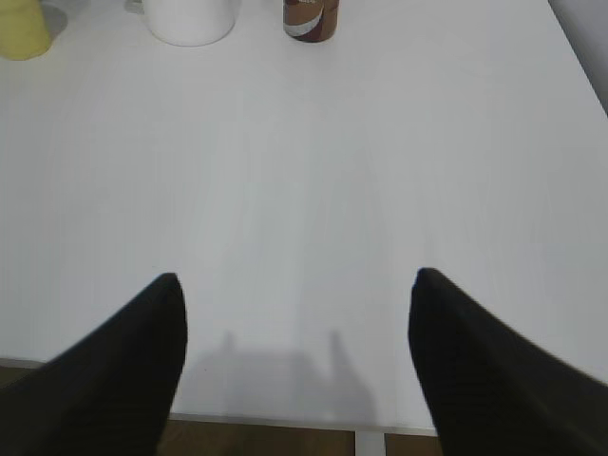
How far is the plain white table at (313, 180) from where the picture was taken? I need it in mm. 362 millimetres
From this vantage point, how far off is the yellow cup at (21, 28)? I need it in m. 0.409 metres
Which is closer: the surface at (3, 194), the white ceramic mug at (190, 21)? the surface at (3, 194)
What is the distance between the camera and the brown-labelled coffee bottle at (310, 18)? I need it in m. 0.446 metres
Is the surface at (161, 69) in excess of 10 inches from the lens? yes
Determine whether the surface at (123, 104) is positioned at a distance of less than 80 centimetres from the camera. yes
